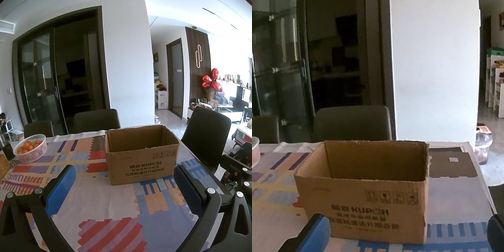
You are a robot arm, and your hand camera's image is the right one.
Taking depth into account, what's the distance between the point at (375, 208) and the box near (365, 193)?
In the real scene, the point at (375, 208) and the box near (365, 193) are separated by 33 millimetres, point to point.

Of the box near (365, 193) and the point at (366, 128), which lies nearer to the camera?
In this photo, of the box near (365, 193) and the point at (366, 128), the one closer to the camera is the box near (365, 193).

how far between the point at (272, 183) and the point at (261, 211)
The vector from the point at (272, 183) to the point at (261, 211) has a length of 140 millimetres.

